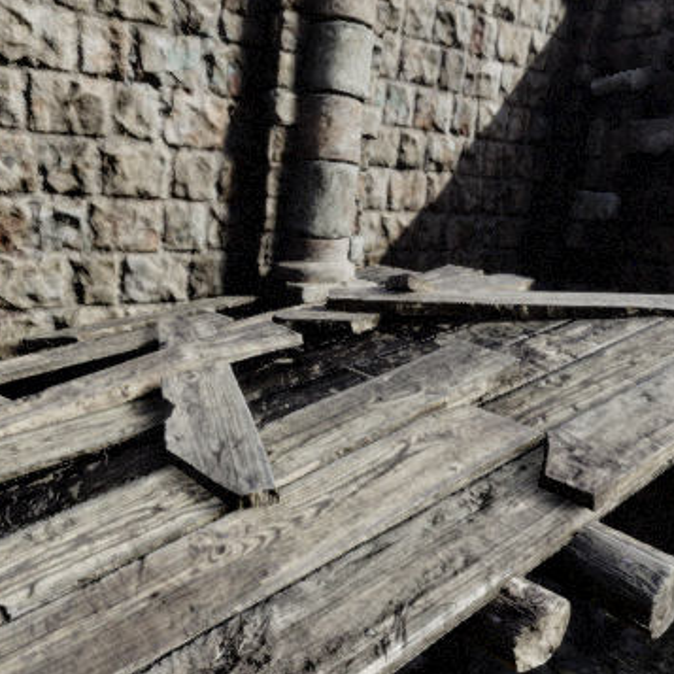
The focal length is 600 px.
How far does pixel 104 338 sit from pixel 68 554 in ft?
9.53

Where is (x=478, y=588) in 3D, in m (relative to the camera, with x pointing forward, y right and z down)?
(2.14, 0.49, 0.89)

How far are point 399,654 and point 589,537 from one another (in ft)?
3.33

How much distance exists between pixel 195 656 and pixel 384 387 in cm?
195

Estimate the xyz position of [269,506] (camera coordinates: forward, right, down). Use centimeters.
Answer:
(255, -30, 73)

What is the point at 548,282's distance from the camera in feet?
30.6

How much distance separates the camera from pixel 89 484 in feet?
9.29

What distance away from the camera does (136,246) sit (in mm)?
5417

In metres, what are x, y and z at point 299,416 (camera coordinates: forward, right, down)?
(3.26, -0.21, 0.43)

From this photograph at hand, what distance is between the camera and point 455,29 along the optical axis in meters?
7.42

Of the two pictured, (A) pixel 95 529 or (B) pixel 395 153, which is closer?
(A) pixel 95 529

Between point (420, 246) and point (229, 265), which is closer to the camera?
point (229, 265)

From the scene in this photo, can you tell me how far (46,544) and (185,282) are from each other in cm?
374

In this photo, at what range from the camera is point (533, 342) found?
456 centimetres

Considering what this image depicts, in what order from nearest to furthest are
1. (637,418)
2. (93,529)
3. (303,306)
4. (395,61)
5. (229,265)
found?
(93,529) → (637,418) → (303,306) → (229,265) → (395,61)

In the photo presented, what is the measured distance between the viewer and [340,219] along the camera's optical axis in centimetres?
607

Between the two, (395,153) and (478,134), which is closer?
(395,153)

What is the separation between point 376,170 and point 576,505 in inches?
206

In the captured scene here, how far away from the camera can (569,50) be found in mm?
8849

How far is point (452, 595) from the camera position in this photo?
2110mm

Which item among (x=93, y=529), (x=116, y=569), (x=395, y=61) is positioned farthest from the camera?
(x=395, y=61)

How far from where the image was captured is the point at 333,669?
181 centimetres

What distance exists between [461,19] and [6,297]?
602cm
